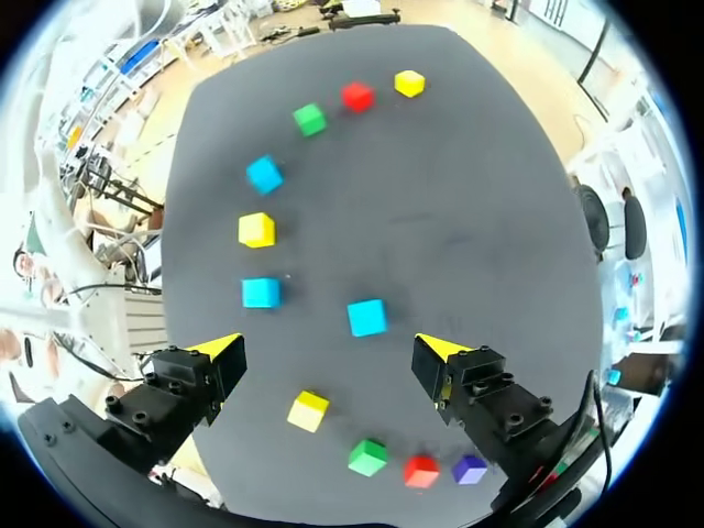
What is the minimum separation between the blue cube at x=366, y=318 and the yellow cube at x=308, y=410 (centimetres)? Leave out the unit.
8.6
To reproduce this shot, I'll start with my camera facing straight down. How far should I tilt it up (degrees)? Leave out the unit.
10
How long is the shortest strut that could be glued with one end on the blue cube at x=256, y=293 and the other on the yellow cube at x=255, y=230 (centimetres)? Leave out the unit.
3.9
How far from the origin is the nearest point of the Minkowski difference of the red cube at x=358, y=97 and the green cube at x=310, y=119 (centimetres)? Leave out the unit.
4.0
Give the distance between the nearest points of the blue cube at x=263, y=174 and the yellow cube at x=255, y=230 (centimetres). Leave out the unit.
3.6
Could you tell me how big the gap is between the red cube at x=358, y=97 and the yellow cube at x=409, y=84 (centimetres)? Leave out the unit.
4.6
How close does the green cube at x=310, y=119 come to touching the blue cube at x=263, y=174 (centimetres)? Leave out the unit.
5.8
